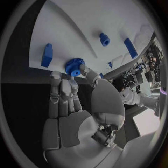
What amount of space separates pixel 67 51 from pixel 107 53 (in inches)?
4.17

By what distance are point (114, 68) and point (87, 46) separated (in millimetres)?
252

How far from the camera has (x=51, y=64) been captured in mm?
98

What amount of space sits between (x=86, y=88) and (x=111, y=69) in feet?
2.492

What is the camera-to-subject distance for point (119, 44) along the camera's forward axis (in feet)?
0.267

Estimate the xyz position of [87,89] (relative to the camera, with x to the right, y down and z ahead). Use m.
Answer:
(0.119, 0.097, 1.049)

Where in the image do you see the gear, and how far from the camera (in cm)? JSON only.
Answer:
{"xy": [73, 66], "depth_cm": 11.8}

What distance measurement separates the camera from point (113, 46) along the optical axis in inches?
3.58

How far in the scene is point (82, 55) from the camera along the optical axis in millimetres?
108

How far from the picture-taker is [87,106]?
85.4 cm

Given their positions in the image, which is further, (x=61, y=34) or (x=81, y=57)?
(x=81, y=57)

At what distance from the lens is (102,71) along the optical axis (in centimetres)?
25.7

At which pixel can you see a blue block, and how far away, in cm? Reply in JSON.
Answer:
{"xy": [47, 54], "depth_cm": 4.8}

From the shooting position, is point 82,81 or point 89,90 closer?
point 82,81

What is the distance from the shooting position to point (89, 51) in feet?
0.321

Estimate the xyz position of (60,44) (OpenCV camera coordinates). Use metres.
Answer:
(-0.037, -0.054, 0.064)

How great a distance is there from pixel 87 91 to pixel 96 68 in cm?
84.2

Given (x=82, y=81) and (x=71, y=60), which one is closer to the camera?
(x=71, y=60)

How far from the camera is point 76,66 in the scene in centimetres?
11.7
